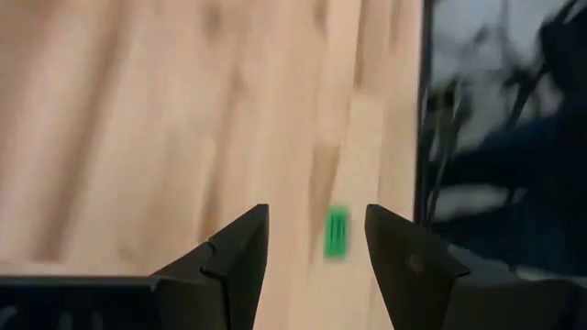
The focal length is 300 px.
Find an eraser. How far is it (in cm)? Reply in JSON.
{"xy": [337, 232], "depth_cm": 30.1}
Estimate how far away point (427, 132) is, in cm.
38.2
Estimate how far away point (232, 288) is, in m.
0.064
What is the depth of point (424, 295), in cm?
6.8
